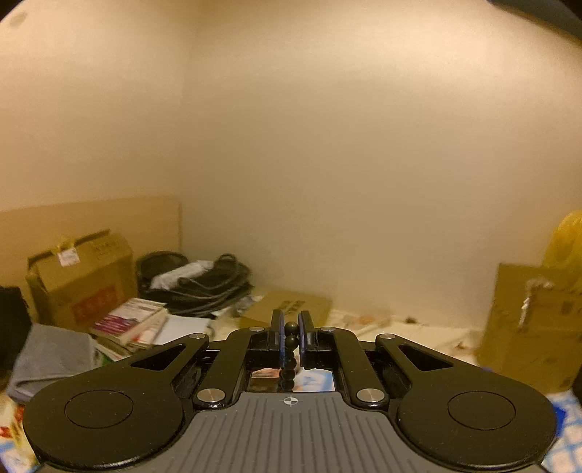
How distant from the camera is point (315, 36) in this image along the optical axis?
1.047 meters

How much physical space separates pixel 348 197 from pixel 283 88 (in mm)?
630

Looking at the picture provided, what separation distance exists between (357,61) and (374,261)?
0.954m

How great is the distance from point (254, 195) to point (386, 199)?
63.1 cm

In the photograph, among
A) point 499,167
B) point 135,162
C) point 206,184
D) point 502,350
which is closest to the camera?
point 502,350

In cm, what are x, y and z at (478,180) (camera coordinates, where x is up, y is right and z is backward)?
(31.3, 82.6, -95.5)

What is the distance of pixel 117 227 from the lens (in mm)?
1065

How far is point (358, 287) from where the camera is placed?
1239 millimetres

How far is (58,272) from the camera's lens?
24.25 inches

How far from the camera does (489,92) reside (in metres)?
0.836

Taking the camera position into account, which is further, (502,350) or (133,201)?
(133,201)

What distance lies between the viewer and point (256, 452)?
0.133ft

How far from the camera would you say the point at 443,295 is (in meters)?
1.103

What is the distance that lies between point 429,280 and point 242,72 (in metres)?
1.403

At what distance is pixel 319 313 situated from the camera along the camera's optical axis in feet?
3.635

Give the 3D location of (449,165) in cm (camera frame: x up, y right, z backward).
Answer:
(37.2, 69.3, -99.3)

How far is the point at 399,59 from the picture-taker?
0.952 metres

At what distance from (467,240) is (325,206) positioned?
0.675m

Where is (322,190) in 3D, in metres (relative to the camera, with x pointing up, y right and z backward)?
(0.275, 0.148, -1.209)

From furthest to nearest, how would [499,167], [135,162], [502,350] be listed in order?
[135,162]
[499,167]
[502,350]

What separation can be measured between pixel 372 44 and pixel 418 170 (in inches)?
25.97

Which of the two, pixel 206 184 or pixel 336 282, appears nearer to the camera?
pixel 336 282
